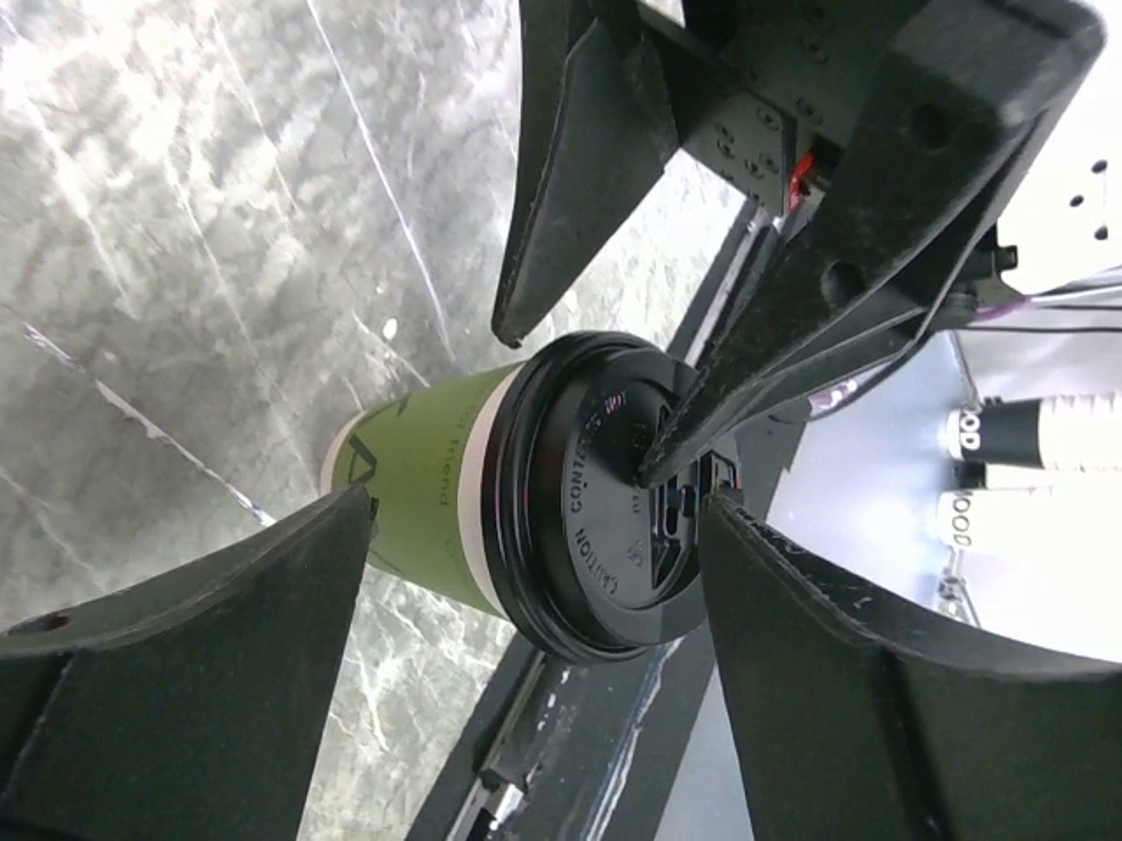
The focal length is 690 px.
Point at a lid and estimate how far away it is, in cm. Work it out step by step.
Pixel: (593, 556)
Opposite edges: (591, 661), (634, 338)
Apparent size = √((634 - 591)² + (661 - 338)²) = 326 px
Real size ≈ 8.5 cm
Distance from the camera = focal length · real size / apparent size = 690 · 8.5 / 326 = 18.0 cm
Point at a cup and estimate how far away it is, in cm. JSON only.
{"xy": [497, 473], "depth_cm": 16.2}
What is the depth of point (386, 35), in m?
0.271
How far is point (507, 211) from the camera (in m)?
0.315
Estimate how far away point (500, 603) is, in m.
0.168
